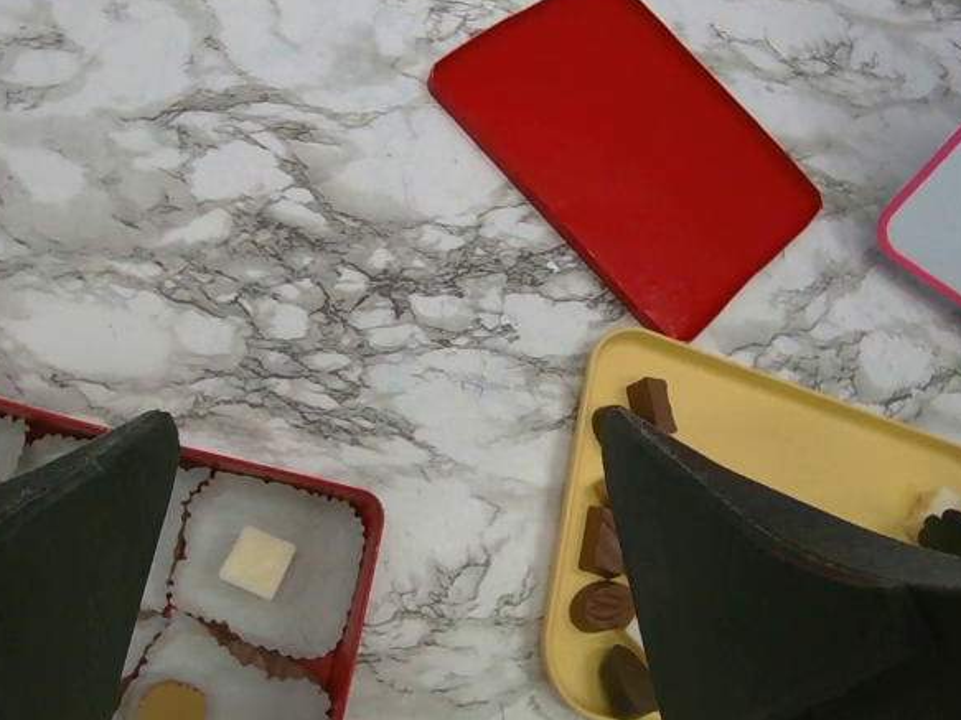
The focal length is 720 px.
**To reach the tray at (650, 170), which is stationary, would the cream square at (262, 554) move closer to the camera or farther from the camera?**
Farther

**Horizontal position check: is the tray at (650, 170) right or left of the cream square at (262, 554) in the image?**
Right

**Hey, quick question: would the cream square at (262, 554) be narrow enough for the gripper if the fingers open to 0.016 meters? True or false?**
False

**The tray at (650, 170) is the goal: which vertical direction on screen gets the cream square at (262, 554) there?**
Up

